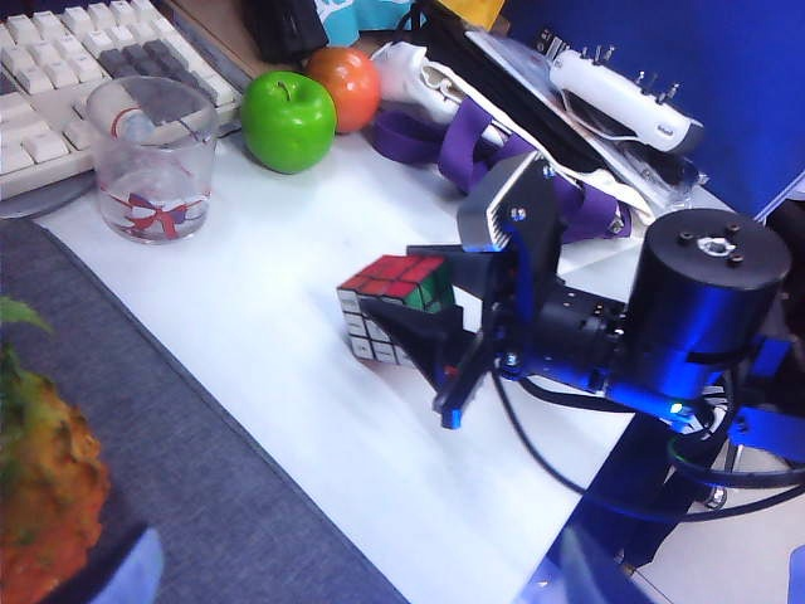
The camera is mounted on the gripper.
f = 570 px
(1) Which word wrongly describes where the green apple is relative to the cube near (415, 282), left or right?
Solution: right
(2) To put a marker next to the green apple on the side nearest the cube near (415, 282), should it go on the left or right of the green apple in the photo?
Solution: right
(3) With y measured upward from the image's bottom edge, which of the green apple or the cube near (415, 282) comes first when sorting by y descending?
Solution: the green apple
